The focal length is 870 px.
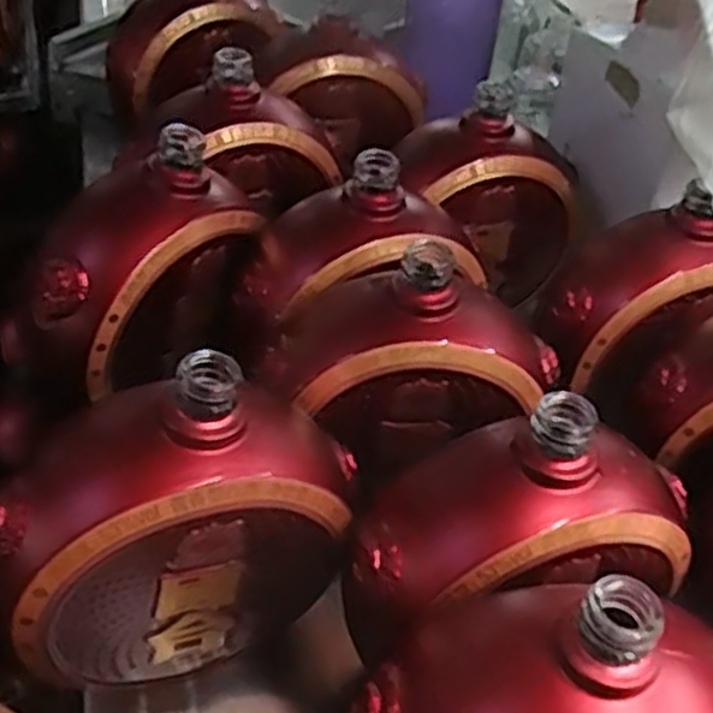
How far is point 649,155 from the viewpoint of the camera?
51.5 centimetres

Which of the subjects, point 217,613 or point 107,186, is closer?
point 217,613

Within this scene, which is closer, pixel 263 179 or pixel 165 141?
pixel 165 141

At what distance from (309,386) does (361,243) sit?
3.36 inches

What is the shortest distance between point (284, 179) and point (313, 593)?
0.270 metres

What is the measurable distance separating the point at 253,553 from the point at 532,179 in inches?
11.44

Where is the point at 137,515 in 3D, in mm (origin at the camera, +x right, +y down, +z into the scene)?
(-71, 52, 284)

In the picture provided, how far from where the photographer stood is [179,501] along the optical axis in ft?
0.946

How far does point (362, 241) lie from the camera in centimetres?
41.6

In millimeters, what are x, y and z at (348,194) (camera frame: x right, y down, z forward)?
(-4, -79, 428)

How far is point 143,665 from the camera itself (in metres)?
0.345

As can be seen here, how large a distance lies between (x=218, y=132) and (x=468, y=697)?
1.103 ft

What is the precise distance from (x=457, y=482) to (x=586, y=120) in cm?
29.6

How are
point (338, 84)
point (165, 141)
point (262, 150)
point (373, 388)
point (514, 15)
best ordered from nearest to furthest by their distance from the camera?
point (373, 388) → point (165, 141) → point (262, 150) → point (338, 84) → point (514, 15)

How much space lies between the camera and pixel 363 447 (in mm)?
390

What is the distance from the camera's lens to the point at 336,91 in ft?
1.935

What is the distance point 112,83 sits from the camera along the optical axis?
0.667 meters

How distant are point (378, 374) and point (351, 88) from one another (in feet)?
0.963

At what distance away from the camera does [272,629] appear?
36.4cm

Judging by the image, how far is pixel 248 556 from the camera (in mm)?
321

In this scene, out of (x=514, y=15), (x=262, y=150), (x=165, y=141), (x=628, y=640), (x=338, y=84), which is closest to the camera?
(x=628, y=640)

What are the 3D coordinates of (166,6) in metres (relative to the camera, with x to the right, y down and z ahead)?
(-0.132, -0.243, 0.619)

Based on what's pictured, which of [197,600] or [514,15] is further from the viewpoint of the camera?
[514,15]
